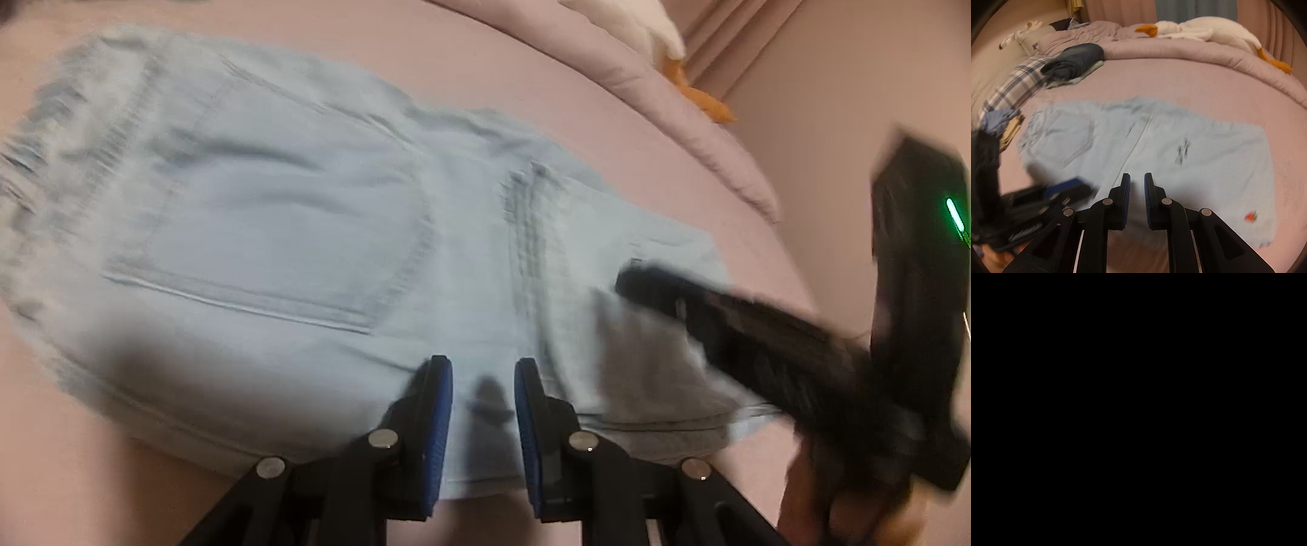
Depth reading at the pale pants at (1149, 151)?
Around 168mm.
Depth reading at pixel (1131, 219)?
Around 121mm.
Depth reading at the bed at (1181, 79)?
Around 288mm.
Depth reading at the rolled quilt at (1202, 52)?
Around 335mm.
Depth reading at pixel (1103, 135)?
Around 198mm.
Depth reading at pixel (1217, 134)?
Around 167mm.
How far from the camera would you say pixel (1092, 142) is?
Around 193mm.
